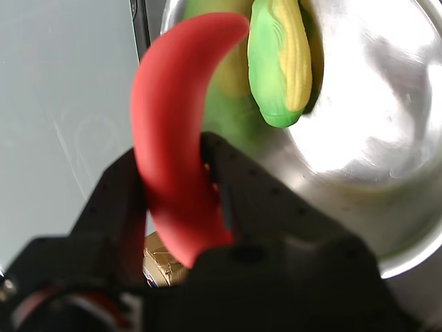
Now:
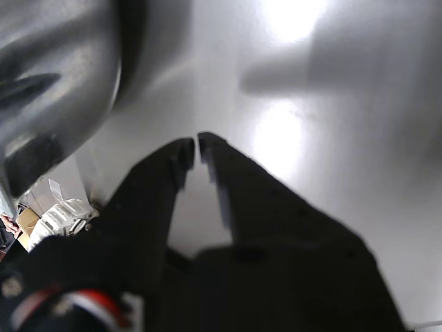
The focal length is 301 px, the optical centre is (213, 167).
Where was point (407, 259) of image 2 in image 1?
out of view
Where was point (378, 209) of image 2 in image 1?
out of view
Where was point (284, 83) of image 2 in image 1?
out of view
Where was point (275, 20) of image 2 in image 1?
out of view
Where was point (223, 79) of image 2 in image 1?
out of view
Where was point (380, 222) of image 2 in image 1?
out of view
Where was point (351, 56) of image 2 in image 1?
out of view
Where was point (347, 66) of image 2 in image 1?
out of view
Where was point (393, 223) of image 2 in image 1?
out of view
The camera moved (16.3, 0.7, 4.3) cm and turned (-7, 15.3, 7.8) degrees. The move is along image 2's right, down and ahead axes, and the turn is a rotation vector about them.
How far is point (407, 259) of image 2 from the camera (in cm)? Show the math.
In image 1: out of view, so can't triangulate
Depth ≈ 14.1 cm
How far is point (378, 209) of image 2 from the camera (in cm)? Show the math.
In image 1: out of view, so can't triangulate
Depth ≈ 13.5 cm
